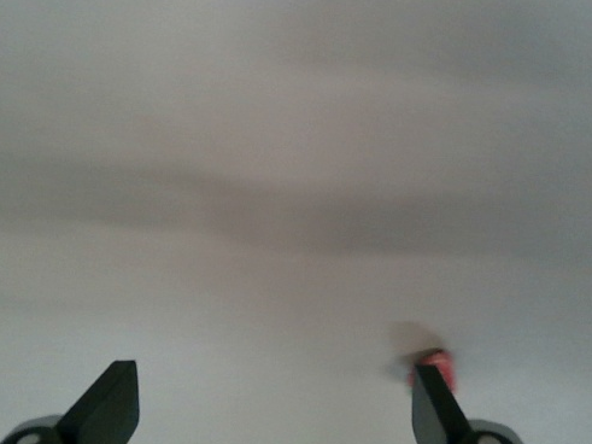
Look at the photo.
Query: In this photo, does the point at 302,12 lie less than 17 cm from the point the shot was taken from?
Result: No
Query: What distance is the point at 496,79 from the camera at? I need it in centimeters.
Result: 22.4 cm from the camera.
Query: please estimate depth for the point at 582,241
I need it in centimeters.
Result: About 27.6 cm.
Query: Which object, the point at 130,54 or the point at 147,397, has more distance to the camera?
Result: I'd go with the point at 147,397.
